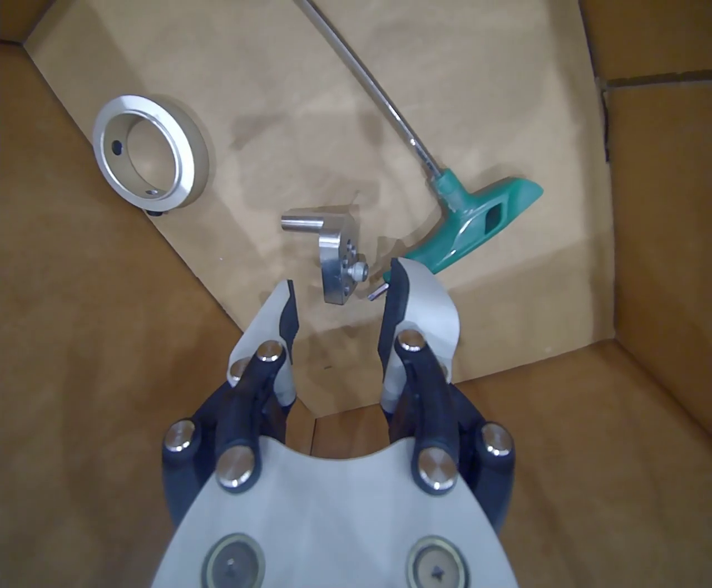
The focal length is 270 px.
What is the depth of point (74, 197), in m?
0.11
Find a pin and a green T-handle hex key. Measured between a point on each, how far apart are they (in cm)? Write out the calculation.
Pin: at (337, 254), depth ~ 11.8 cm
Green T-handle hex key: at (478, 215), depth ~ 11.5 cm
Offset in the image plane ~ 6.5 cm
Depth offset = 11.8 - 11.5 = 0.3 cm
Total distance = sqrt(offset in the image plane**2 + depth offset**2) = sqrt(6.5**2 + 0.3**2) = 6.5 cm
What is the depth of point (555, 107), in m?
0.10
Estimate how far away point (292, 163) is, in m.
0.12
